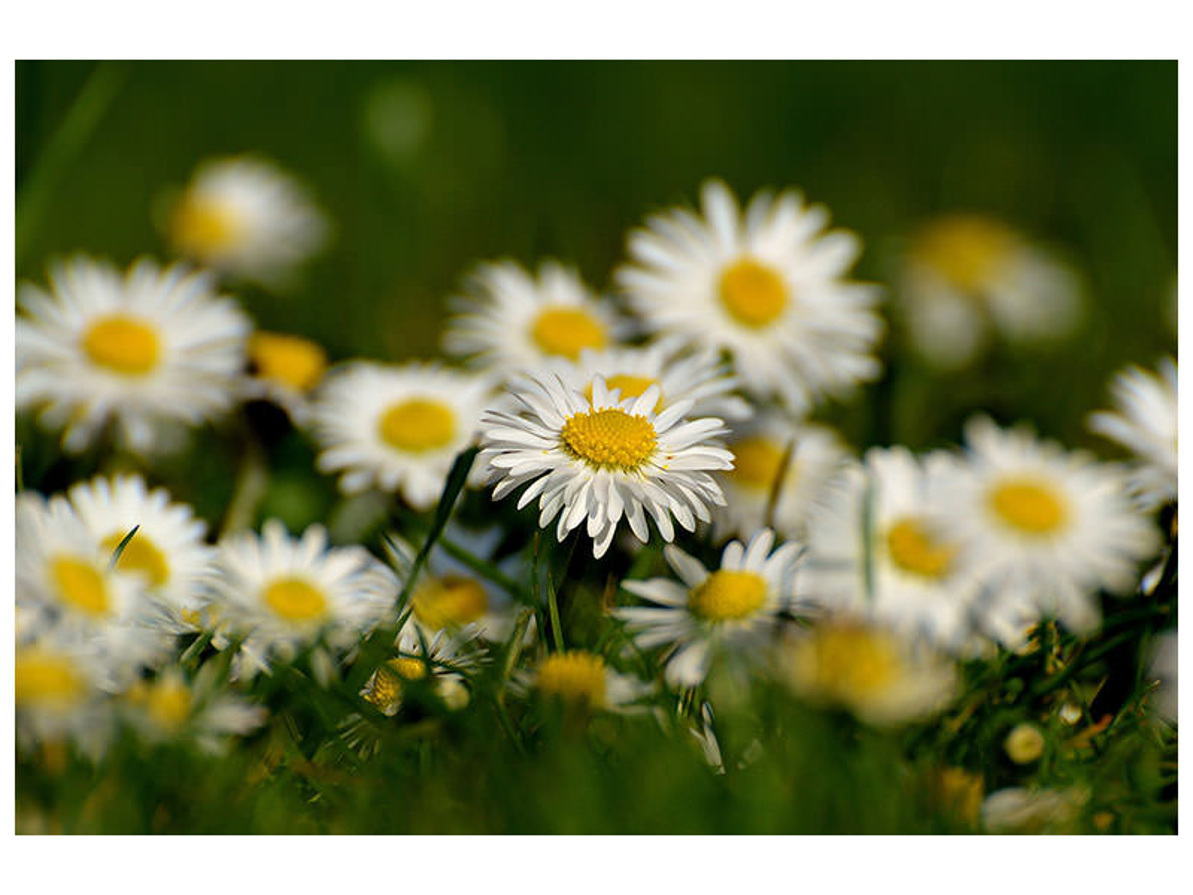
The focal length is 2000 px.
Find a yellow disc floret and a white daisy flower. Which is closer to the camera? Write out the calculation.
Yellow disc floret: at (609, 439), depth ~ 14.6 cm
White daisy flower: at (759, 291), depth ~ 18.6 cm
Comparison: 14.6 < 18.6
Closer to the camera: yellow disc floret
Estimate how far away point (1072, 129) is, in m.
0.252
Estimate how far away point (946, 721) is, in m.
0.143
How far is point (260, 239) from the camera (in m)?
0.228
